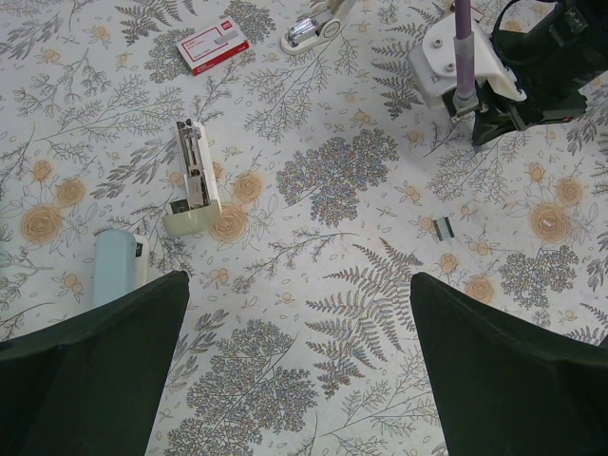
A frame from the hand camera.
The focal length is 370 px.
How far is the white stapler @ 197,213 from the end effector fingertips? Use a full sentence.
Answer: From the end effector fingertips to the white stapler @ 197,213 it is 15.8 centimeters.
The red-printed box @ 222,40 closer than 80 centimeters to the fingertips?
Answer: yes
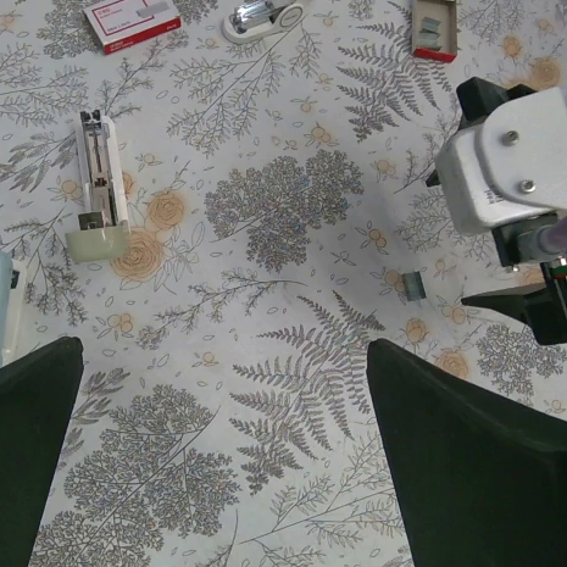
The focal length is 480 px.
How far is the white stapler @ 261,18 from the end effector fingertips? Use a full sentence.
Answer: From the end effector fingertips to the white stapler @ 261,18 it is 34.3 centimeters.
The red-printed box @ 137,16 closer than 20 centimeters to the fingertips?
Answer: no
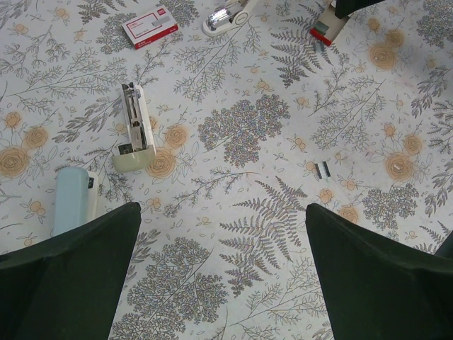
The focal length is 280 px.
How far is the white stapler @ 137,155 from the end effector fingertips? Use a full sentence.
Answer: From the end effector fingertips to the white stapler @ 137,155 it is 16.5 centimeters.
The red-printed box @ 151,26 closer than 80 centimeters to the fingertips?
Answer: yes
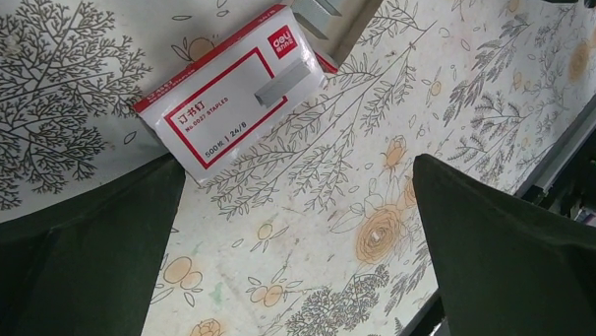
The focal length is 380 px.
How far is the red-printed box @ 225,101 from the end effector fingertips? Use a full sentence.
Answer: From the end effector fingertips to the red-printed box @ 225,101 it is 3.5 centimeters.
